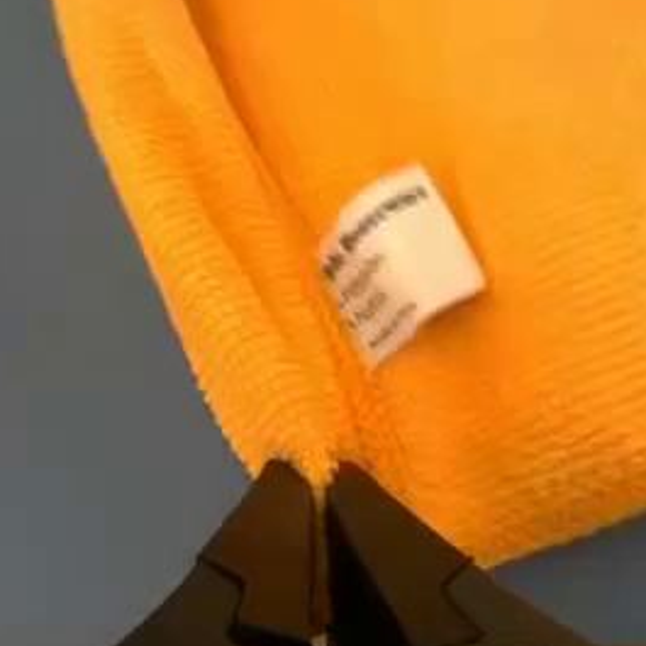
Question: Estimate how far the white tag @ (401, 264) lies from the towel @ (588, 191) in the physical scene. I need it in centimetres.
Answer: 3.0 centimetres

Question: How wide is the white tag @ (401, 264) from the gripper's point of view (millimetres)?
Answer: 22 millimetres

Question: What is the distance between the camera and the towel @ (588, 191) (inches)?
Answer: 4.6 inches

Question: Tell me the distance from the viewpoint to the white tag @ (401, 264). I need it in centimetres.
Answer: 12.0 centimetres

